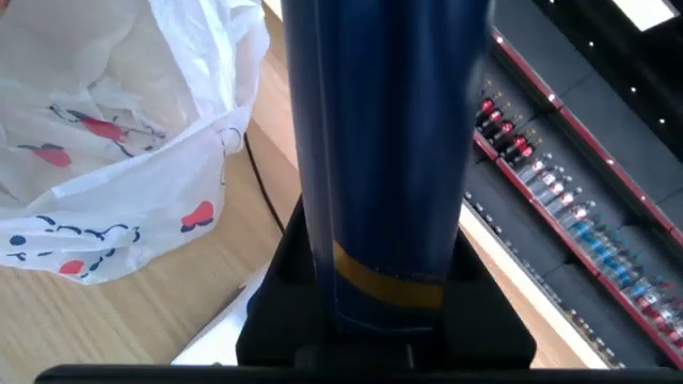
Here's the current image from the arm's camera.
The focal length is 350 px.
How much further away from here is pixel [156, 106] than pixel [390, 306]? No need to be exact.
Answer: Around 304 mm, I think.
From where the camera is, is pixel [597, 273] the more distant one compared to pixel [216, 248]?
Answer: yes
In terms of distance to the camera, which is greater: pixel [195, 141] or pixel [530, 227]?
Answer: Pixel [530, 227], I'd say.
what is distance of pixel [53, 79] to the camera
No need to be exact.
Answer: About 296 mm.
Calculate the distance from pixel [195, 141] to pixel [530, 227]. No need to be exact.
Answer: 2034 mm or so.
